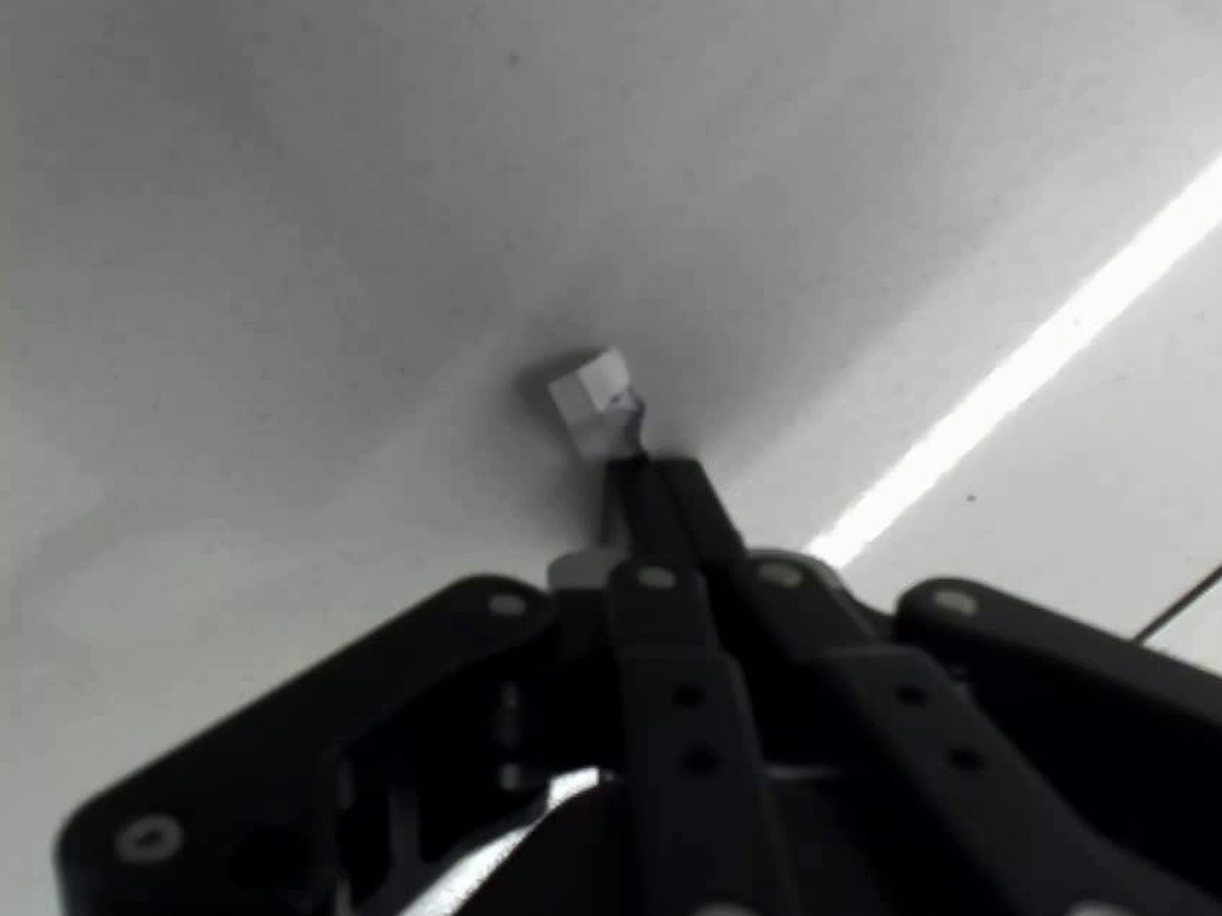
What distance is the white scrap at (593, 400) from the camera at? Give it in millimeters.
162
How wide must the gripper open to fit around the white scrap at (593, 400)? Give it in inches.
0.5
